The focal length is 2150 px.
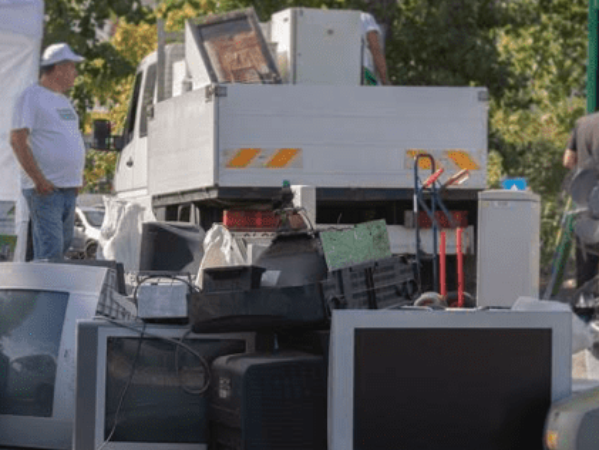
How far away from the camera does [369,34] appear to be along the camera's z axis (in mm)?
16501

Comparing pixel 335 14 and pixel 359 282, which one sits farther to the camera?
pixel 335 14

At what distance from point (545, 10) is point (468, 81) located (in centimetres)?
750

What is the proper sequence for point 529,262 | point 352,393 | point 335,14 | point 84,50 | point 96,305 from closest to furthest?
point 352,393 → point 96,305 → point 529,262 → point 335,14 → point 84,50

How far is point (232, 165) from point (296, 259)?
259 inches

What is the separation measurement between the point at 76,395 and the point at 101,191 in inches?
642

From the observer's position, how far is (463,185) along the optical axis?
14624 mm

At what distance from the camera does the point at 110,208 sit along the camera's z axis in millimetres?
18589

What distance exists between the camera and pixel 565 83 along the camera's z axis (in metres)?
37.6

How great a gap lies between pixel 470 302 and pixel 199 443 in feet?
10.4

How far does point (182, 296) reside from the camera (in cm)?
867

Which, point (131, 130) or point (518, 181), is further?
point (131, 130)

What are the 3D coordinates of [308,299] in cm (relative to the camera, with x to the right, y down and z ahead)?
(3, 28, 797)

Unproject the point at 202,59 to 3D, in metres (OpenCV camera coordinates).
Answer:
(-0.74, -1.26, 16.32)

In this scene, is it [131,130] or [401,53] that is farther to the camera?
[401,53]

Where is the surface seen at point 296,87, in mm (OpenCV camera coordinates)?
(-20, -964, 15091)

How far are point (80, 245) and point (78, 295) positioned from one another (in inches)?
379

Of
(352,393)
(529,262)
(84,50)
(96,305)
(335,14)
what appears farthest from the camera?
(84,50)

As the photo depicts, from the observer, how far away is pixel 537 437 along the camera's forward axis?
791 cm

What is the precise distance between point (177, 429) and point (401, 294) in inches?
40.5

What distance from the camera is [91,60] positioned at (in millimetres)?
25567

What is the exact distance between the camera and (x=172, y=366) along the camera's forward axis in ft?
27.6

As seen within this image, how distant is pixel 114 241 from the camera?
17.2 meters
